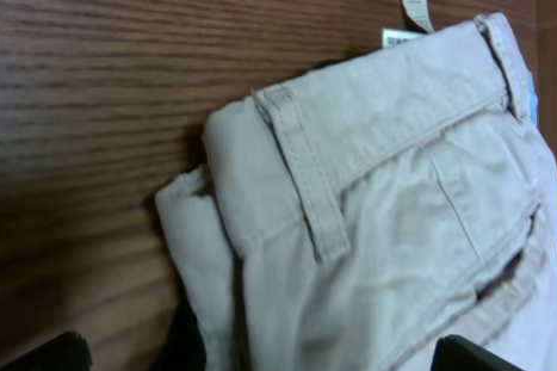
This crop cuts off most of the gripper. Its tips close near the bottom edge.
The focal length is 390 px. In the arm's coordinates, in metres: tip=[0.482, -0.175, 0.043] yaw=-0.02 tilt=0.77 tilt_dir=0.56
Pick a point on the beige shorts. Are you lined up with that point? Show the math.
Beige shorts: pixel (395, 240)
Spot straight below the gripper: (188, 319)
Error right in the picture ≈ 0.070 m
Error up in the picture ≈ 0.023 m
Picture right, in the arm's axes = (cos(yaw), sin(yaw)) = (cos(-0.02), sin(-0.02)) = (1.000, -0.020)
Picture up, in the arm's axes = (-sin(yaw), cos(yaw)) = (0.020, 1.000)
Move = error right × picture right + error up × picture up = 0.070 × (1.000, -0.020) + 0.023 × (0.020, 1.000) = (0.070, 0.022) m
Goal = tip + move = (0.482, -0.175) + (0.070, 0.022) = (0.552, -0.153) m
Length of the move = √(0.070² + 0.022²) = 0.073 m
Lined up (within 0.02 m)? 0.073 ≥ 0.02, so no
